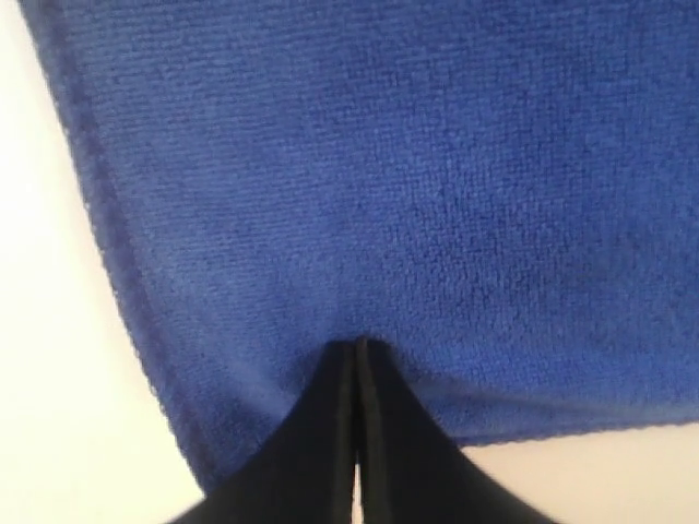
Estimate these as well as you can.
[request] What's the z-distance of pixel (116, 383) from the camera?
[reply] 0.126 m
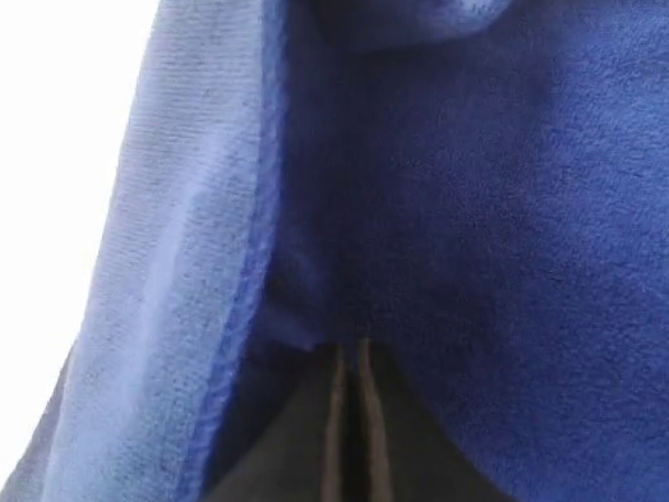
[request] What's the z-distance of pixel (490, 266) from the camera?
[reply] 0.153 m
